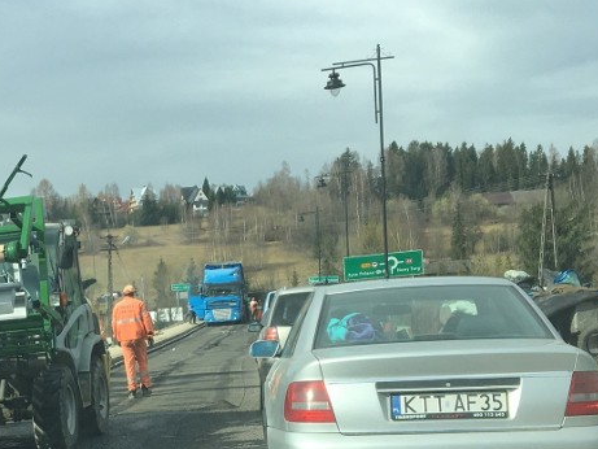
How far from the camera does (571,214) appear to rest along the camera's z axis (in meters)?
61.0

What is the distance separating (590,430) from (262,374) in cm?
589

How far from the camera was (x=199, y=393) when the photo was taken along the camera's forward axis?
57.1 feet

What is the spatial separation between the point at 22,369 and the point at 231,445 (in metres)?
2.29

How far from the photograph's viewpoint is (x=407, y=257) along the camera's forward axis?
5069 centimetres

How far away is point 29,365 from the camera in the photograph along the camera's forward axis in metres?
9.62

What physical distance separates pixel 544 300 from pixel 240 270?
46522mm

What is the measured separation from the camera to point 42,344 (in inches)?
368

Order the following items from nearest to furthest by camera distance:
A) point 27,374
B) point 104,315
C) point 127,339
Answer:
point 27,374
point 127,339
point 104,315

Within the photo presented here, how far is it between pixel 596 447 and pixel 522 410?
16.3 inches

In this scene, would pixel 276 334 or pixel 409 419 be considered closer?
pixel 409 419

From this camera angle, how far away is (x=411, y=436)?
5385 mm

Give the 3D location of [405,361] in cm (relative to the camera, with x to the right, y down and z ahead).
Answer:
(56, 73, 551)

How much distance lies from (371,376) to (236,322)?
2411 inches

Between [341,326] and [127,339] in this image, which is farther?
[127,339]

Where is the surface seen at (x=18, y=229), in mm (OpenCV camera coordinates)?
(-2686, 43, 9670)

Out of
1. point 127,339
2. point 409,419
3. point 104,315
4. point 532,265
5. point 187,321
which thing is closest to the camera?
point 409,419

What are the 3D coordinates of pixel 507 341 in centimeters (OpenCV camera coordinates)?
(116, 66, 585)

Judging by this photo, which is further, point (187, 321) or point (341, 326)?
point (187, 321)

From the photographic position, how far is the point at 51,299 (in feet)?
32.1

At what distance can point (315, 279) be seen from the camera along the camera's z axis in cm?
5363

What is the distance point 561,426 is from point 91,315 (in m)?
8.30

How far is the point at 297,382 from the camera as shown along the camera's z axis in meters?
5.62
